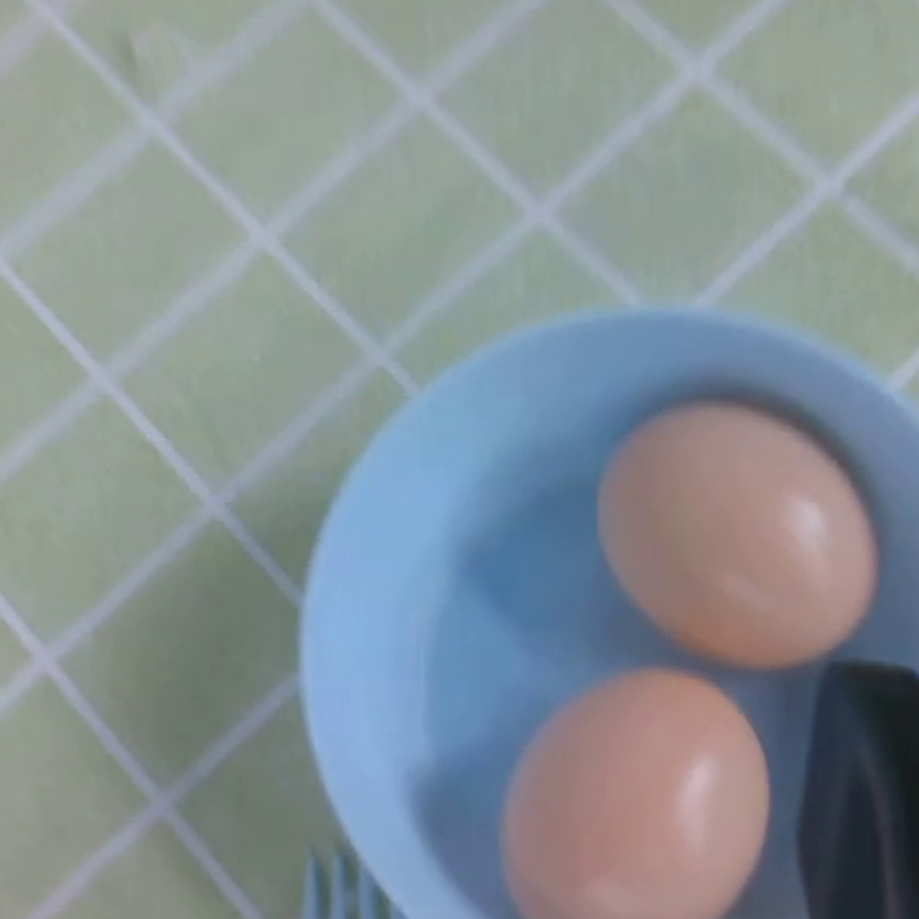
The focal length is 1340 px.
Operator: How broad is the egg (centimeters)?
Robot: ~5.4 centimetres.
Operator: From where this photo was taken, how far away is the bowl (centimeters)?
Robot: ~26.3 centimetres.
